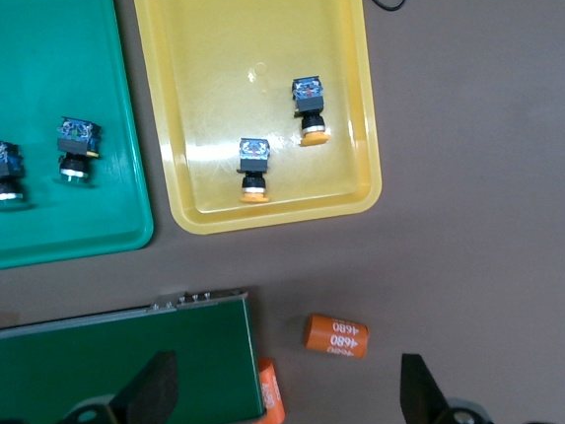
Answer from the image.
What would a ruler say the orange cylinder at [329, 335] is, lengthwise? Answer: About 3.2 inches, I think.
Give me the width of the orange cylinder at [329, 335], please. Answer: I'd say 1.7 inches.
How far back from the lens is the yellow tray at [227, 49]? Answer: I'd estimate 18.6 inches.
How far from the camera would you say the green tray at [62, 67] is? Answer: The camera is 17.9 inches from the green tray at [62, 67].
